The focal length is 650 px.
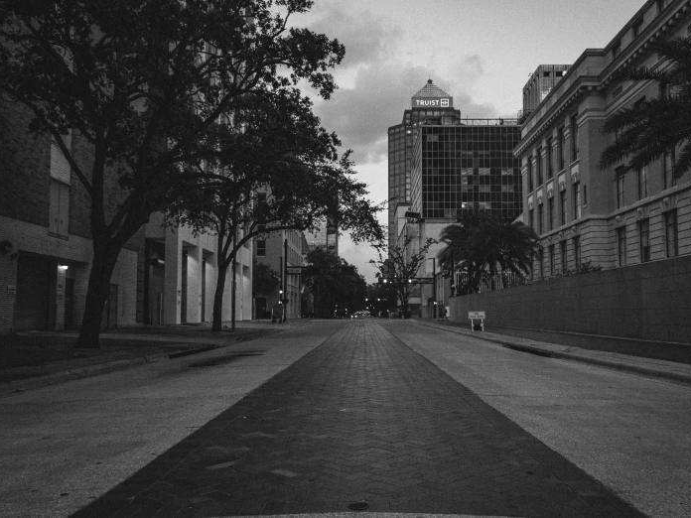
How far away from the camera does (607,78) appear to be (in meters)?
43.6

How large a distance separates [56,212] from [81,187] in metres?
2.36

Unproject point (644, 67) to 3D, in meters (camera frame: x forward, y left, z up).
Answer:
(22.65, -10.52, 6.71)

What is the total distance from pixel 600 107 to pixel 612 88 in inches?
62.1

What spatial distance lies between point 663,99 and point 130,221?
17.4m

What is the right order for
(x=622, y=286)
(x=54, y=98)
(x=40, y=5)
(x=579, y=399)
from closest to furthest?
(x=579, y=399) < (x=40, y=5) < (x=54, y=98) < (x=622, y=286)

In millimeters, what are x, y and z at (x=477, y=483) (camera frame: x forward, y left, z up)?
(4853, -985, -1683)

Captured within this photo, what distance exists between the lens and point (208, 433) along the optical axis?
6.93m

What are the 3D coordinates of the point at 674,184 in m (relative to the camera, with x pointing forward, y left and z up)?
(35.36, -18.07, 4.12)

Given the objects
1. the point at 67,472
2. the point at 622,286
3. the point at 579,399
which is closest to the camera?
the point at 67,472

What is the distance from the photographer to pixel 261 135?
21102 millimetres

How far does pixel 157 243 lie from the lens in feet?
137

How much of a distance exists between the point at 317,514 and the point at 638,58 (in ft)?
139

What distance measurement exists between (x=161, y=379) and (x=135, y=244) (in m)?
24.6

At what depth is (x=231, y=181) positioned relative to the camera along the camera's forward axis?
23.7m

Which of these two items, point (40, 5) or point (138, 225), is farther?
point (138, 225)

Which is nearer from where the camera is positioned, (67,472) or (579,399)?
(67,472)

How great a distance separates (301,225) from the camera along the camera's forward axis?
106ft

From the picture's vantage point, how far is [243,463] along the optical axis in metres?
5.53

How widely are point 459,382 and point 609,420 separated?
3.99m

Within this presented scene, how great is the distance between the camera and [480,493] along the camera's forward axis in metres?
4.59

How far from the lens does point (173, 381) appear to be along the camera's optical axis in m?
12.3
